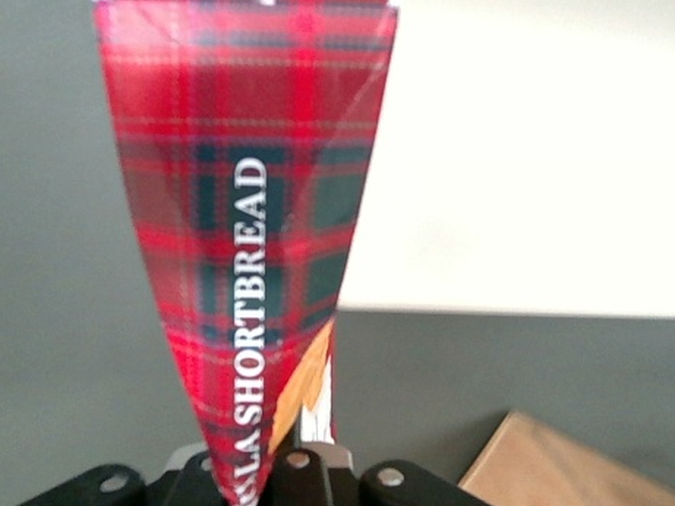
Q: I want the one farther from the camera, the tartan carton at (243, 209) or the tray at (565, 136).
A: The tray is deeper.
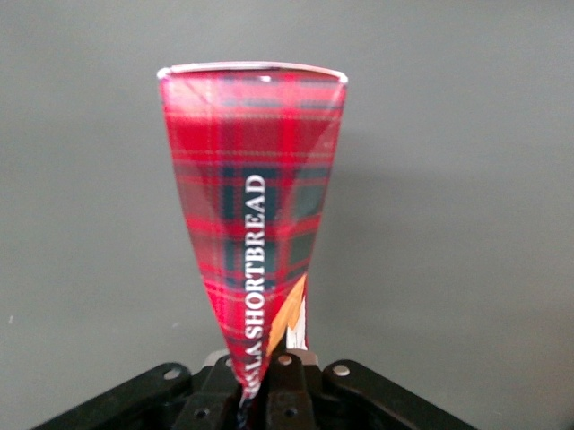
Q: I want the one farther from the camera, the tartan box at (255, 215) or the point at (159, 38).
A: The point at (159, 38) is deeper.
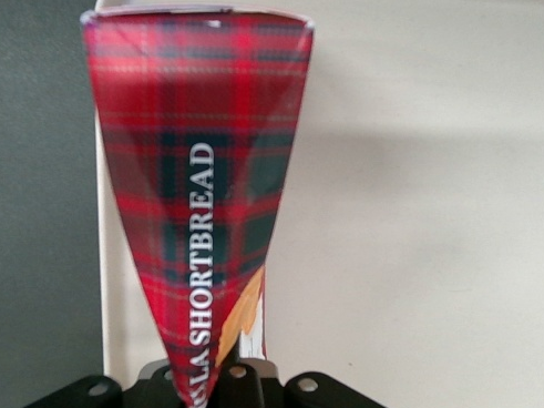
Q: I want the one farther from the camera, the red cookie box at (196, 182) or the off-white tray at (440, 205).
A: The off-white tray is deeper.
